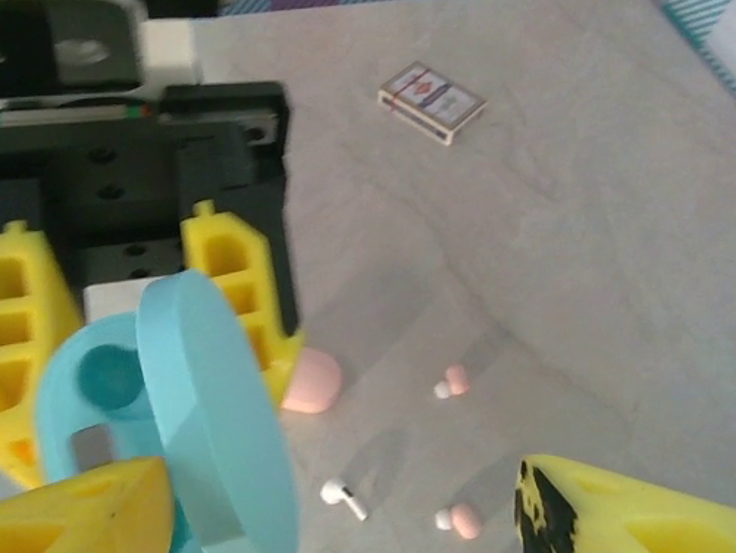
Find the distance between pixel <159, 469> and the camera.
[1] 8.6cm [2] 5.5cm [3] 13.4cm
1
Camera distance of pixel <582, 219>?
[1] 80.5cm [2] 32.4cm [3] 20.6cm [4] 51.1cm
4
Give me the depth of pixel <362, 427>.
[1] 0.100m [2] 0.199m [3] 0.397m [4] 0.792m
3
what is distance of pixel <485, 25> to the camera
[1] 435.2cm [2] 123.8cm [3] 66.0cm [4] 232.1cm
3
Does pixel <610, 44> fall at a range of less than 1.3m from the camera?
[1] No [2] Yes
2
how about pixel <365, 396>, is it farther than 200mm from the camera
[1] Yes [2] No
1
